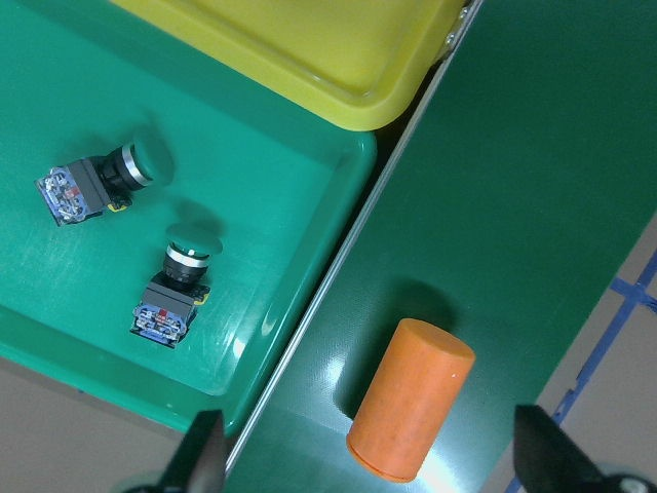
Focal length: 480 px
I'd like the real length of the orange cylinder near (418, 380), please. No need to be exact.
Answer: Approx. 9 cm.
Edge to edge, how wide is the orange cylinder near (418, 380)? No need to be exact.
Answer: Approx. 4 cm.
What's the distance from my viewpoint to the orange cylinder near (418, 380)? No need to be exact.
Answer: Approx. 26 cm.
